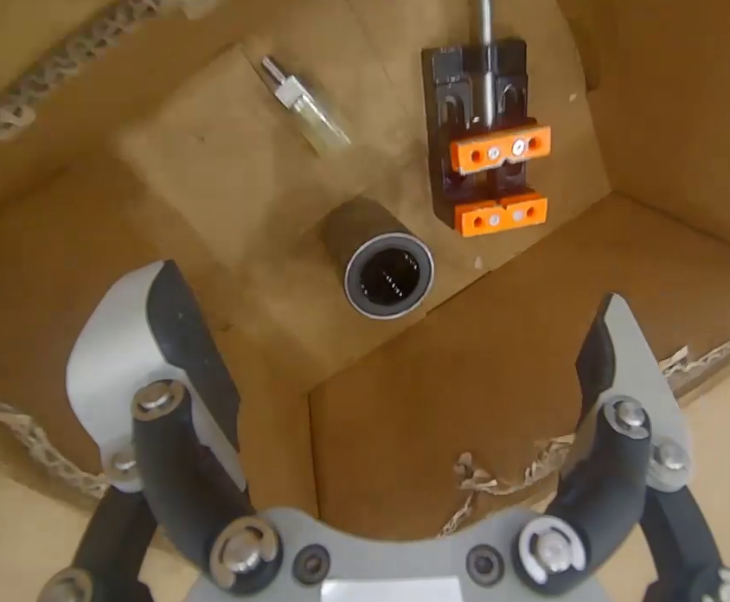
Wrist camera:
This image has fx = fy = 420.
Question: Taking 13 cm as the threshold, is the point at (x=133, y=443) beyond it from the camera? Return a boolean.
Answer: false

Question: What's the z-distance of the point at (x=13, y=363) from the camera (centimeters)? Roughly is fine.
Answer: about 14 cm

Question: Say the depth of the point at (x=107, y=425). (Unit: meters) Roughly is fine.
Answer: about 0.09 m

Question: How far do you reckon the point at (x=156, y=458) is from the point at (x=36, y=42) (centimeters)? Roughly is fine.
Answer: about 8 cm

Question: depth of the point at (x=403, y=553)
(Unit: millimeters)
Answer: about 63 mm

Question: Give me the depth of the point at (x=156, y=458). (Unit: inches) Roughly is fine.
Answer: about 3 in

